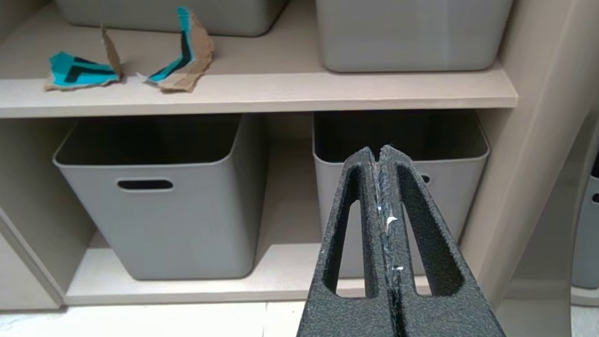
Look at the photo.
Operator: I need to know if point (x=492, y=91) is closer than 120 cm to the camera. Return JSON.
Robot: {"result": true}
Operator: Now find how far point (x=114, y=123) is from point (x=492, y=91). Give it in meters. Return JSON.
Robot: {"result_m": 0.624}
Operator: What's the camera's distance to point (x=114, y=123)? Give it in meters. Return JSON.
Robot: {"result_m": 0.802}
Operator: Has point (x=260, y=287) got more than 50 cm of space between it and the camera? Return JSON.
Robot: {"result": true}
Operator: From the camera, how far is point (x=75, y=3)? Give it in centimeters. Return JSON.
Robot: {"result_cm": 69.0}
